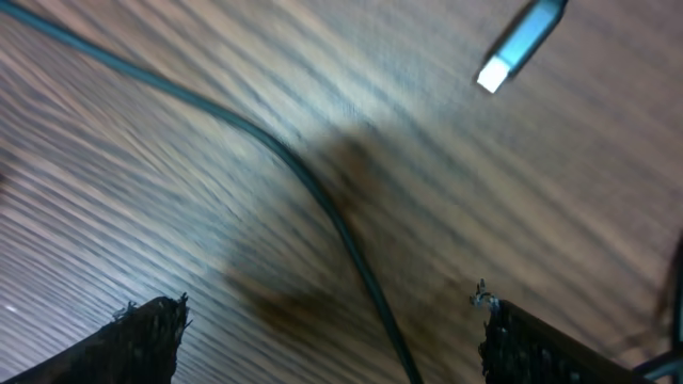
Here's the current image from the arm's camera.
### What's the 3D distance the spot at 591,147 to the spot at 73,254?
Approximately 179 mm

### Depth of the spot at 73,254 from the viewer?
Approximately 119 mm

### How far would I have to move to get from the spot at 351,144 to the spot at 117,65 in a straight line?
Approximately 81 mm

### For this image, determine the depth of the spot at 46,216.
Approximately 118 mm

### Between the spot at 553,89 and the spot at 46,216, what's the distance?
Approximately 175 mm

### I want to know how far the spot at 117,65 is from the camera.
Approximately 112 mm

